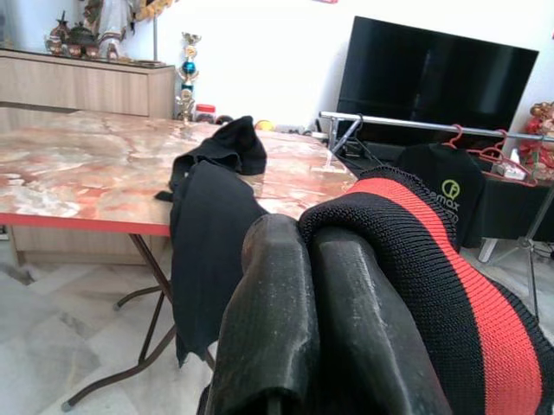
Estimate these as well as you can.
the point at (399, 219) camera range - 3.3 in
camera-to-point at (466, 372) distance - 3.2 in
camera depth of the point at (460, 366) - 3.2 in
the point at (313, 241) distance to camera - 3.3 in
front-most of the point at (209, 254), the point at (41, 282) - the point at (209, 254)
viewer distance to the point at (53, 44) - 47.7 in
estimated 3D distance, the point at (466, 372) to the point at (399, 219) - 1.5 in
